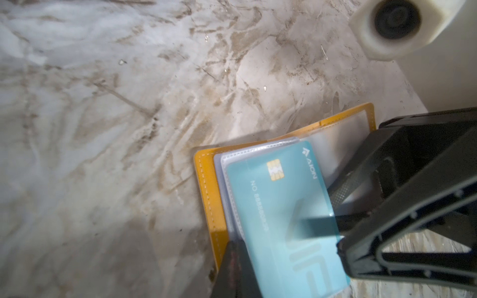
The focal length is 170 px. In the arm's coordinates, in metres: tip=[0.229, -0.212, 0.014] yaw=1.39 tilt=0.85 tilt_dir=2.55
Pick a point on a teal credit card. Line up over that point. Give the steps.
Teal credit card: at (281, 206)
Going straight down, the gripper lands at: (228, 251)
Offset right in the image: about 0.021 m
Offset up in the image: about 0.023 m
Image right, in the arm's axes = (cos(yaw), sin(yaw)) = (cos(1.39), sin(1.39)) = (0.180, 0.984)
Image up, in the arm's axes = (-sin(yaw), cos(yaw)) = (-0.984, 0.180)
Move = offset right * image right + offset up * image up = 0.021 * (0.180, 0.984) + 0.023 * (-0.984, 0.180) = (-0.019, 0.025) m
New position = tip + move = (0.229, -0.212) + (-0.019, 0.025) = (0.210, -0.187) m
Distance to move = sqrt((-0.019)^2 + 0.025^2) = 0.031 m
Lined up to begin with (within 0.02 m)? 0.031 >= 0.02, so no
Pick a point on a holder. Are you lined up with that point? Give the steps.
Holder: at (206, 185)
Going straight down, the gripper lands at: (228, 251)
Offset right in the image: about -0.017 m
Offset up in the image: about 0.034 m
Image right, in the arm's axes = (cos(yaw), sin(yaw)) = (cos(1.39), sin(1.39)) = (0.180, 0.984)
Image up, in the arm's axes = (-sin(yaw), cos(yaw)) = (-0.984, 0.180)
Move = offset right * image right + offset up * image up = -0.017 * (0.180, 0.984) + 0.034 * (-0.984, 0.180) = (-0.037, -0.011) m
New position = tip + move = (0.229, -0.212) + (-0.037, -0.011) = (0.192, -0.223) m
Distance to move = sqrt((-0.037)^2 + (-0.011)^2) = 0.039 m
Lined up (within 0.02 m)? 0.039 >= 0.02, so no
